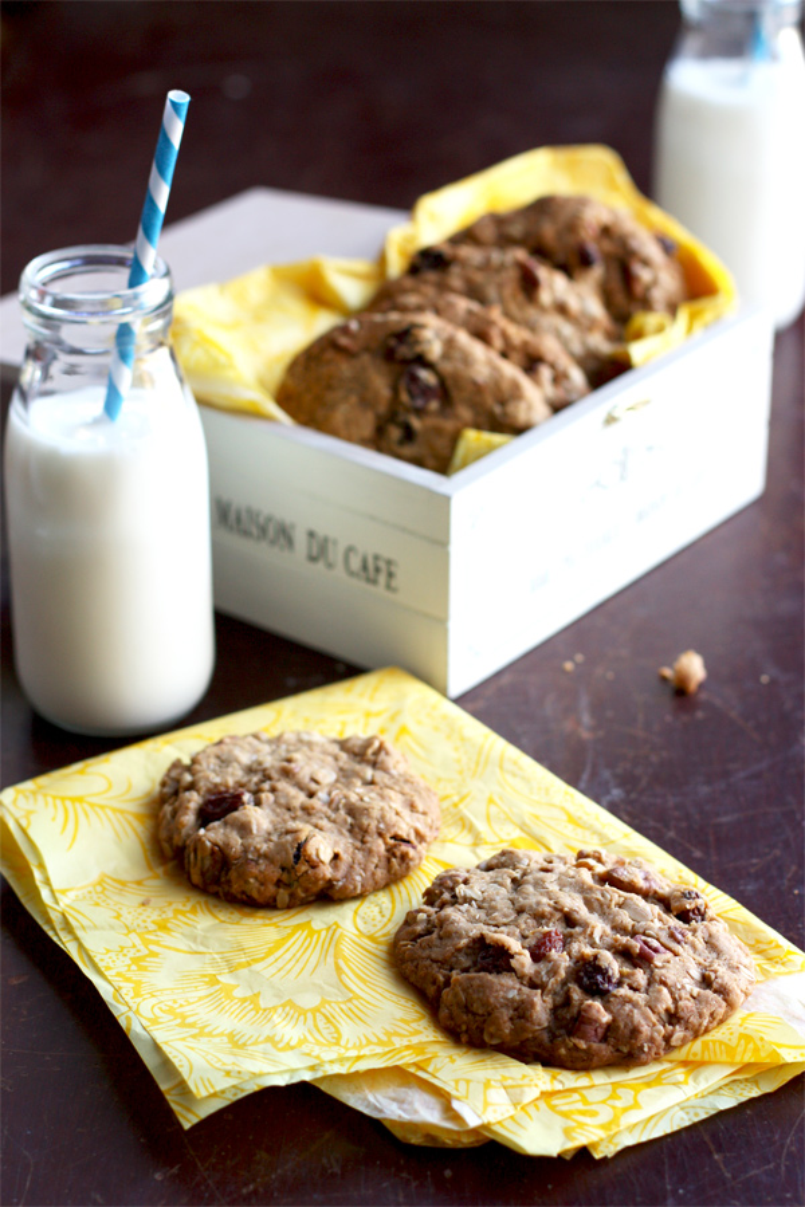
### Quick question, how long is the round cookie near column 572, row 958?
A: 0.156 m
B: 0.093 m
B: 0.093 m

### For my lab report, what is the width of the blue and white striped straw near column 146, row 243?
0.005 m

### How far from the camera would you say the white wooden crate near column 489, row 515 is?
A: 2.246 m
B: 4.132 m
C: 1.220 m
D: 0.663 m
D: 0.663 m

